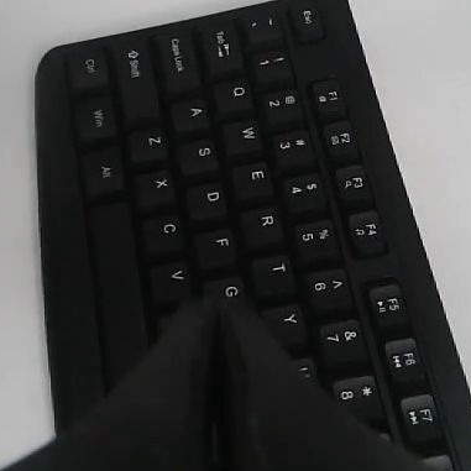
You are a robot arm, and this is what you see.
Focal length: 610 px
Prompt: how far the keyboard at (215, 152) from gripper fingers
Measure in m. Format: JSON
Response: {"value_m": 0.135}

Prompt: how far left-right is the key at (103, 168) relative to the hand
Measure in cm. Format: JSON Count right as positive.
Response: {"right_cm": -4.2}

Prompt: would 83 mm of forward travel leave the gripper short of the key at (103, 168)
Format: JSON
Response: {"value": true}

